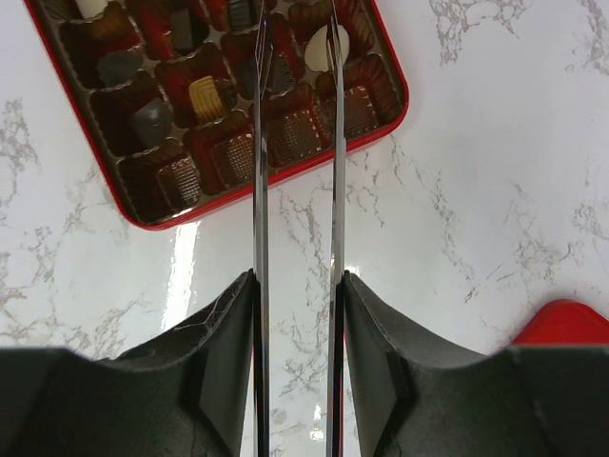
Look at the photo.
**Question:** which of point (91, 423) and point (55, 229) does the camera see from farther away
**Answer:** Point (55, 229).

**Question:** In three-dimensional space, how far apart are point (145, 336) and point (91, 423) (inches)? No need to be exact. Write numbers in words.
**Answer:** Eleven inches.

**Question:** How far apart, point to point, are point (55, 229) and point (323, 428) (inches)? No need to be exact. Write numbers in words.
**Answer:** Ten inches.

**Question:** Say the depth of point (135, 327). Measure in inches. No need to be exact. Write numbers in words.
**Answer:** Eleven inches.

